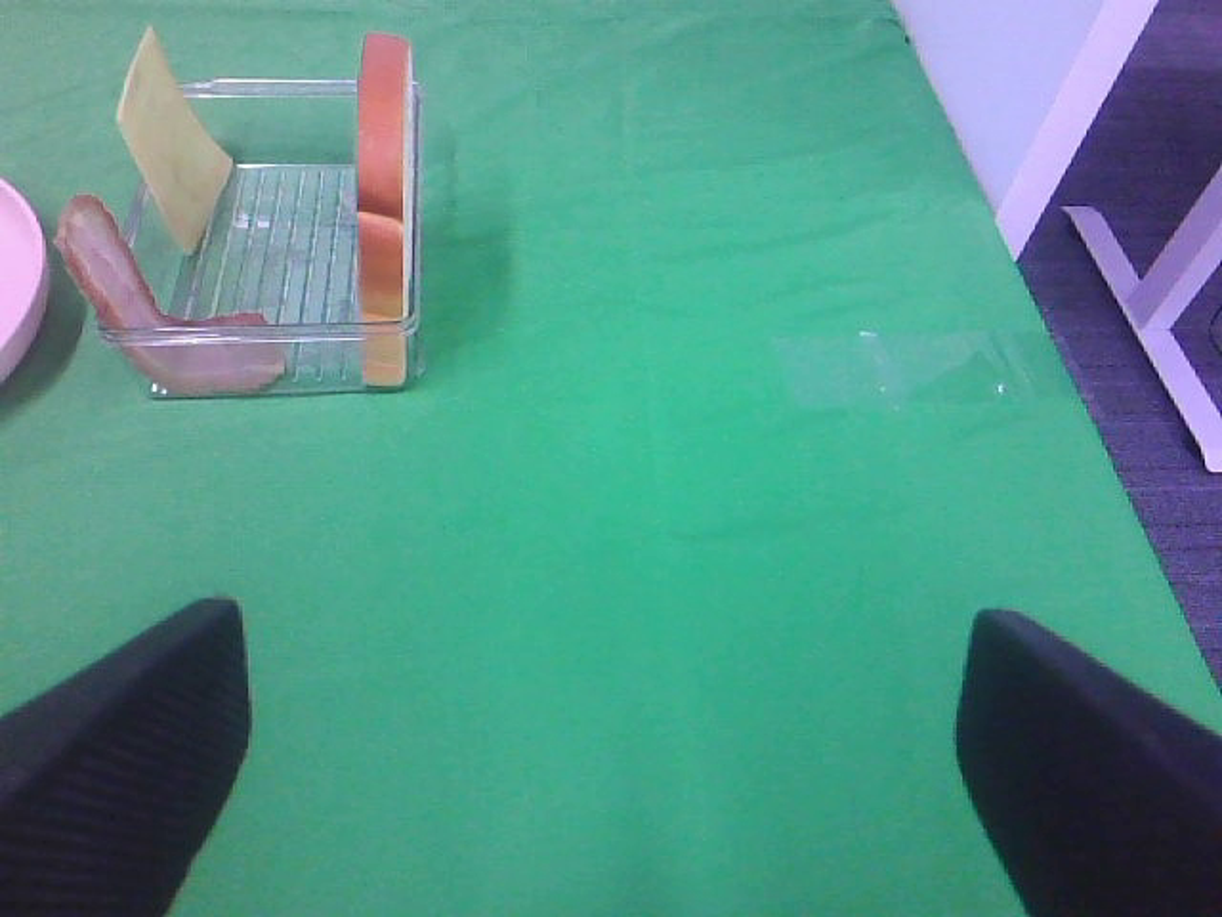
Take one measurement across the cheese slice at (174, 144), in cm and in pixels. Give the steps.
Real size: about 8.8 cm
Edges: (132, 59), (211, 217)
Size in the image = sqrt((211 - 132)^2 + (217 - 59)^2) = 177 px
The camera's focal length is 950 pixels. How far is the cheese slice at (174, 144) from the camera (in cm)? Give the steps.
Depth = focal length * real size / size in the image = 950 * 8.8 / 177 = 47.2 cm
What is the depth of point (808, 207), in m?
0.552
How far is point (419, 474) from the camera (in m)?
0.419
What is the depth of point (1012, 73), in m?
0.576
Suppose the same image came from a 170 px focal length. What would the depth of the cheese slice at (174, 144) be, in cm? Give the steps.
Depth = focal length * real size / size in the image = 170 * 8.8 / 177 = 8.5 cm
